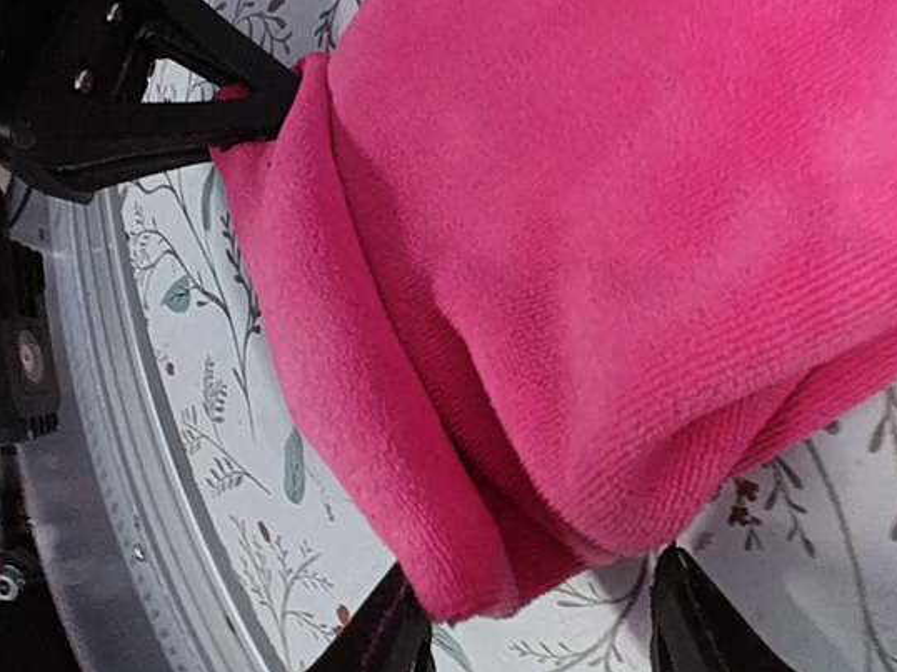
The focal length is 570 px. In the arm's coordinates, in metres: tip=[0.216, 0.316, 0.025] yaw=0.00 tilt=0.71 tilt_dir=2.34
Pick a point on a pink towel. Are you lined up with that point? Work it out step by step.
Pink towel: pixel (649, 174)
Spot straight below the gripper: (542, 576)
Offset right in the image: about 0.019 m
Offset up in the image: about 0.070 m
Image right, in the arm's axes = (cos(yaw), sin(yaw)) = (cos(0.00), sin(0.00)) = (1.000, 0.000)
Image up, in the arm's axes = (-sin(yaw), cos(yaw)) = (0.000, 1.000)
Move = offset right * image right + offset up * image up = 0.019 * (1.000, 0.000) + 0.070 * (0.000, 1.000) = (0.019, 0.070) m
Goal = tip + move = (0.216, 0.316) + (0.019, 0.070) = (0.235, 0.386) m
Distance to move = sqrt(0.019^2 + 0.070^2) = 0.073 m
Lined up (within 0.02 m)? 0.073 >= 0.02, so no
